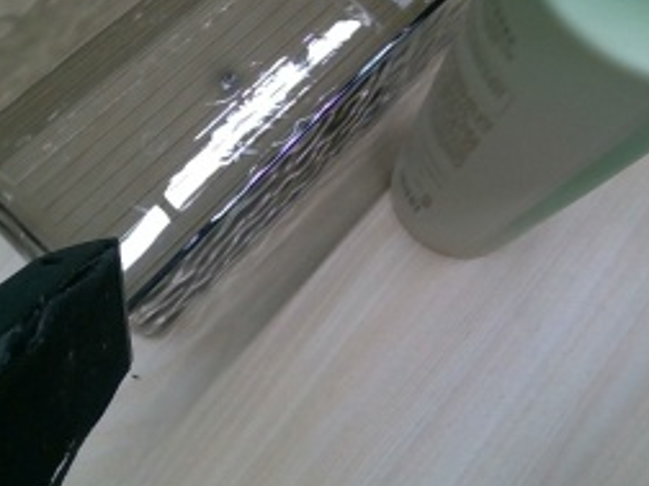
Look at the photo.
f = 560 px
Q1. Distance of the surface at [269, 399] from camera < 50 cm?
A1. Yes

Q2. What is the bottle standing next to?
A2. A shiny, ridged box or tray

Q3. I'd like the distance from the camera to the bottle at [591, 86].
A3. That's 13.7 cm.

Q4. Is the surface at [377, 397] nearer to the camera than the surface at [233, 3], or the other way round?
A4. The surface at [377, 397] is nearer the lens.

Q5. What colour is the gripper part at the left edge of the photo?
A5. The gripper part is black.

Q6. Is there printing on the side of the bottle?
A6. Yes, there is

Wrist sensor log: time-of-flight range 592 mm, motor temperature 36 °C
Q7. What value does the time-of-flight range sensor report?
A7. 592 mm

